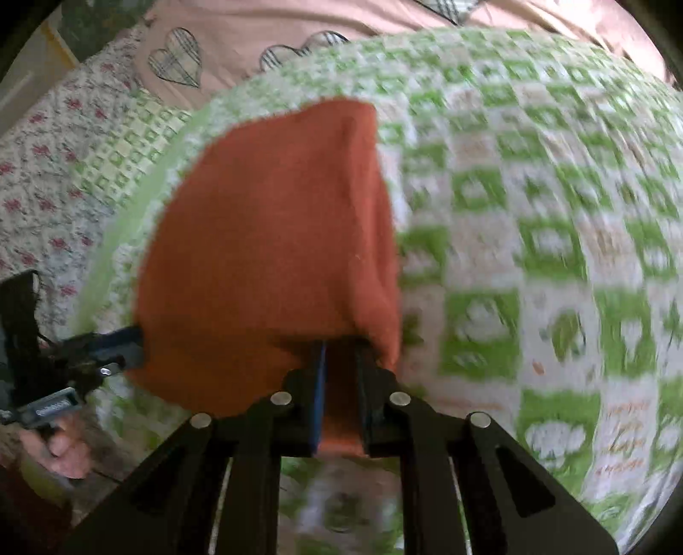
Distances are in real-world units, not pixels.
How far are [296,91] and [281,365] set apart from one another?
1.201 ft

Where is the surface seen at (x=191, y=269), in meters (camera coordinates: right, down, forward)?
(-0.119, -0.010, 0.187)

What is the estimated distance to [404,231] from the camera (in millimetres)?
156

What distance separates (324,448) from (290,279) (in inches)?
3.56

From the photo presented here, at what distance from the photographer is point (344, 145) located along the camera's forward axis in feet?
0.564

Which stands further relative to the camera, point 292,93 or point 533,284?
point 292,93

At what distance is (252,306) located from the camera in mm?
148

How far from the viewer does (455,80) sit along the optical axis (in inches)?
7.77

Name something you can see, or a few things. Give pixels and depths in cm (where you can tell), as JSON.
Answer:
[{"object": "cloth", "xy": [273, 238], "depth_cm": 16.2}, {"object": "flowered fabric", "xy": [46, 170]}, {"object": "bedspread", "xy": [555, 213], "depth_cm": 10.3}]

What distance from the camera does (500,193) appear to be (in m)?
0.129

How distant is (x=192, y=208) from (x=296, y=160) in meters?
0.122

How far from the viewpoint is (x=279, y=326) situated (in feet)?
0.448

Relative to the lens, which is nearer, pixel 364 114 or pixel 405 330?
pixel 405 330

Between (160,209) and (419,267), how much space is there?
0.408 m

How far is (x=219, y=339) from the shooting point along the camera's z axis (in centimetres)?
15.1

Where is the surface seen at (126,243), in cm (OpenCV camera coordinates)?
(-36.2, -6.5, 33.7)

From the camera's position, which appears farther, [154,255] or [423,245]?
[154,255]

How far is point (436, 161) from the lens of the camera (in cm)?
17.1
